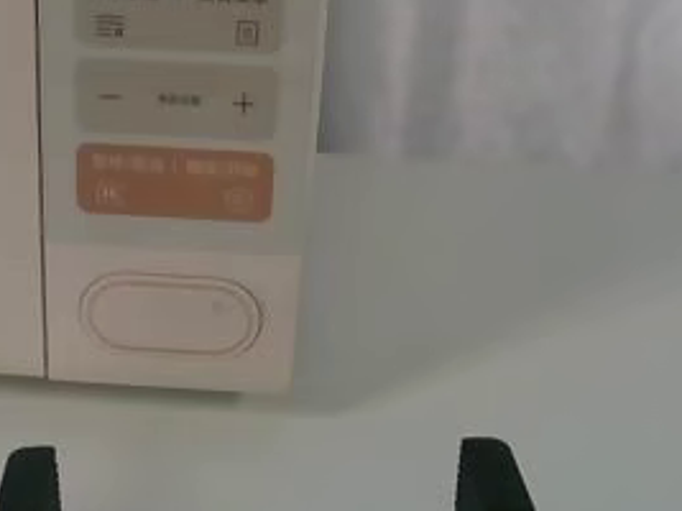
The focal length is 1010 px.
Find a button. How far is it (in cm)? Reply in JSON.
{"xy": [164, 312], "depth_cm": 32.1}
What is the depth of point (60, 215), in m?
0.309
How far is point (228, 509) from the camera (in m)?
0.302
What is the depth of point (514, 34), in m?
0.628
